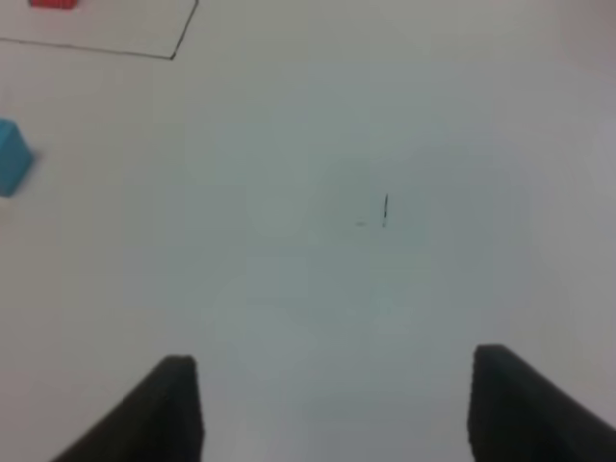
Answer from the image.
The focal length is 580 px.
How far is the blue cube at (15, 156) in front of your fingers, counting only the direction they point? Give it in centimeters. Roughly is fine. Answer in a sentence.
Depth-wise, along the approach, the blue cube at (15, 156) lies in front of the fingers by 33 centimeters.
